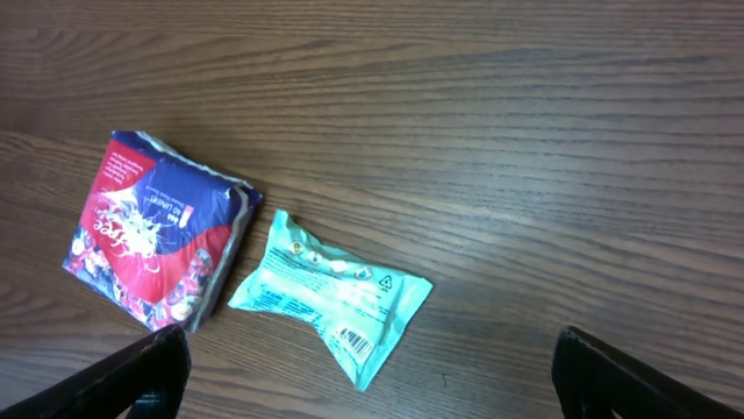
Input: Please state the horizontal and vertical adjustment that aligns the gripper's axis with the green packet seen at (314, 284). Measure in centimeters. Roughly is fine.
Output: left 4 centimeters, then down 9 centimeters
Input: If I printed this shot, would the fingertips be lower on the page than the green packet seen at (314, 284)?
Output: yes
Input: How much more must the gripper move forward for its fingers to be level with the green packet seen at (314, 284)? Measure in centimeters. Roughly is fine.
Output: approximately 15 centimeters
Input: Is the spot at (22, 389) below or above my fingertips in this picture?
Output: below
